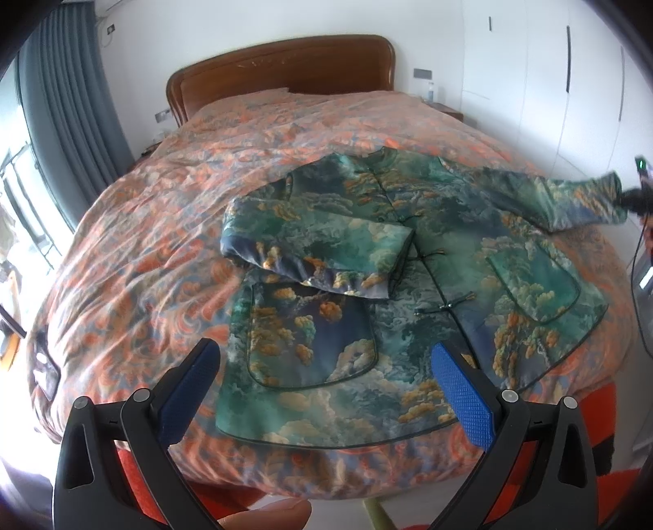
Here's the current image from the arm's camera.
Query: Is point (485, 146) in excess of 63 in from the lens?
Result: No.
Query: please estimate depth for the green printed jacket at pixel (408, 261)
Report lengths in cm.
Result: Approx. 33.4 cm.
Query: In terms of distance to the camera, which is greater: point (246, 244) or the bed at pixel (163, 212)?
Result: The bed at pixel (163, 212).
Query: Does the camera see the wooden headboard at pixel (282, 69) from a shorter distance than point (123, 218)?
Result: No.
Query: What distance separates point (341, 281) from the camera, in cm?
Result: Approx. 29.0 cm.
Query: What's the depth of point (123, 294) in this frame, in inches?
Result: Approx. 14.2 in.
